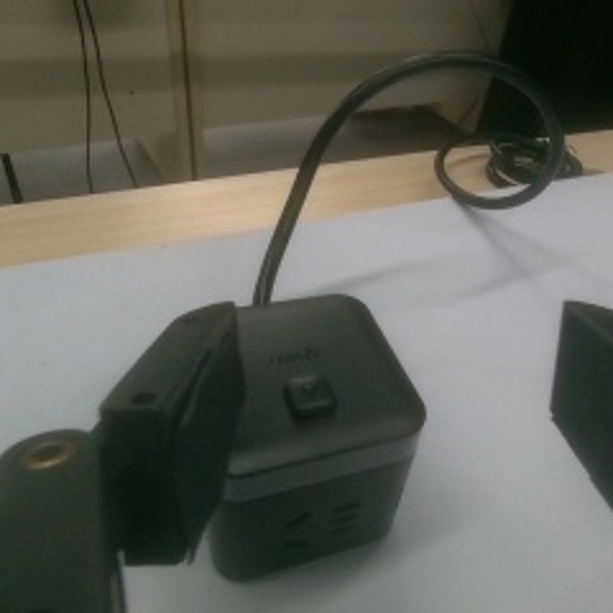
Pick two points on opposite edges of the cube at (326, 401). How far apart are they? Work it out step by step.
Actual size ≈ 8.3 cm
Edges: (306, 559), (341, 293)
Apparent size = √((341 - 306)² + (559 - 293)²) = 268 px
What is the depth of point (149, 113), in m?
1.26
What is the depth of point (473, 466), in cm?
20.6
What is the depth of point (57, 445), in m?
0.07
